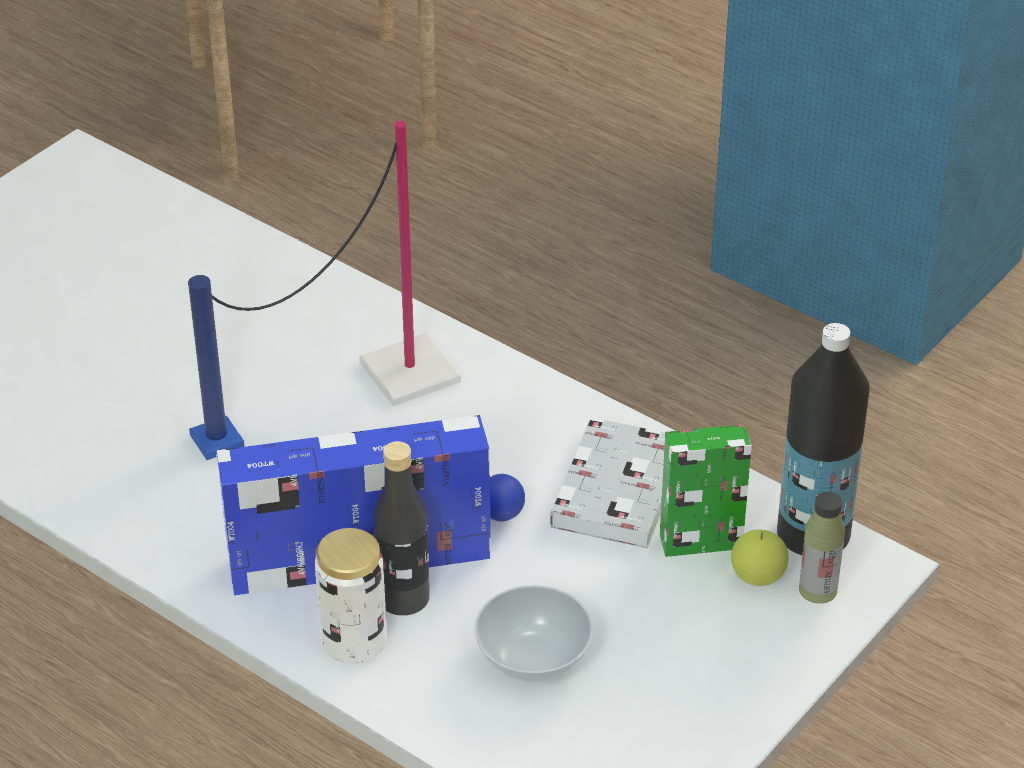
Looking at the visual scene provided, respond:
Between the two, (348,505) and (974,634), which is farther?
(974,634)

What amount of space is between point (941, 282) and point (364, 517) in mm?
1565

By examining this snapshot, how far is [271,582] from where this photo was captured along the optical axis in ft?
9.13

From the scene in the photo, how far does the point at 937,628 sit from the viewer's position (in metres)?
3.62

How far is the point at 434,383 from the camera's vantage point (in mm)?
3042

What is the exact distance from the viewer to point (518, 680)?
8.815 feet

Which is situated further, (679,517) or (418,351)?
(418,351)

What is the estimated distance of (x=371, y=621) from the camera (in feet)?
8.75

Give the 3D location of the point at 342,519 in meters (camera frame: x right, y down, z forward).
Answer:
(-0.193, 0.154, 2.739)

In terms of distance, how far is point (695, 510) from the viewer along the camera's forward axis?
2786 millimetres

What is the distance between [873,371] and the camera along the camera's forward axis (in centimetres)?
406.0

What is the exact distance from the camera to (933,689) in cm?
352.7

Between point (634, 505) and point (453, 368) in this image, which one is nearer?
point (634, 505)

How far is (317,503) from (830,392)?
58.9cm

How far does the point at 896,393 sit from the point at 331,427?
1.34m

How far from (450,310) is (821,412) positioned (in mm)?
1577

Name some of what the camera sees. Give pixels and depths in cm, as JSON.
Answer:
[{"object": "book", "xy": [613, 484], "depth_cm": 288.7}, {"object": "box", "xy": [704, 489], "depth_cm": 276.5}]

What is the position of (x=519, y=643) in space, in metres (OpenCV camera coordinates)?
(0.009, 0.294, 2.723)
